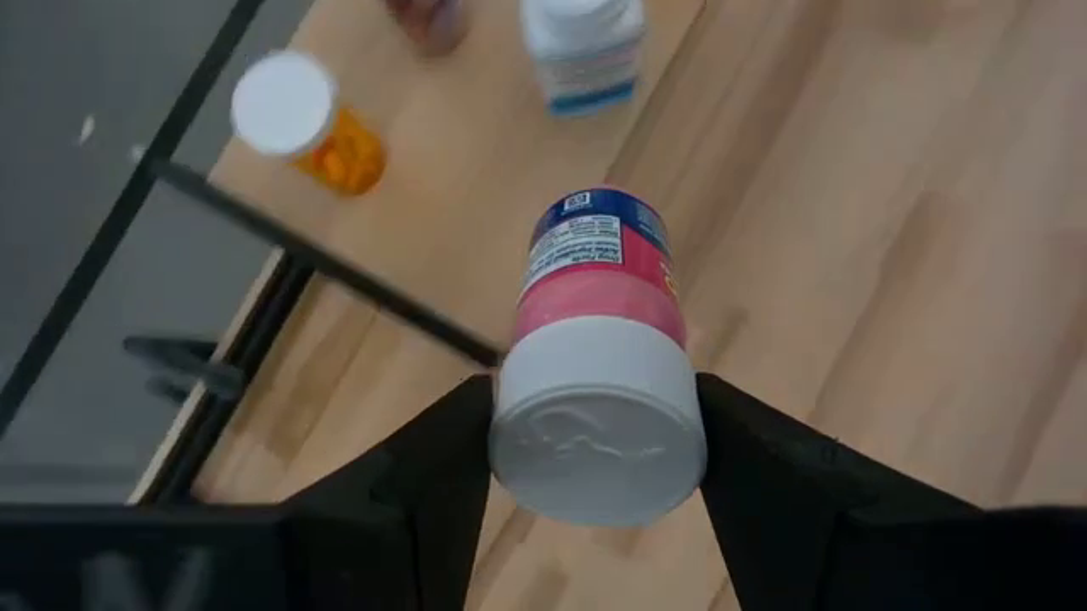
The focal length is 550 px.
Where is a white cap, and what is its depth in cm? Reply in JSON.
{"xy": [598, 438], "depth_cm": 8.9}
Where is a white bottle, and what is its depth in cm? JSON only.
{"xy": [583, 33], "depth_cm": 21.4}
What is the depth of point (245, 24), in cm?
140.9
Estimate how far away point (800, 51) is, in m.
0.424
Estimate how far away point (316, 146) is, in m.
0.233
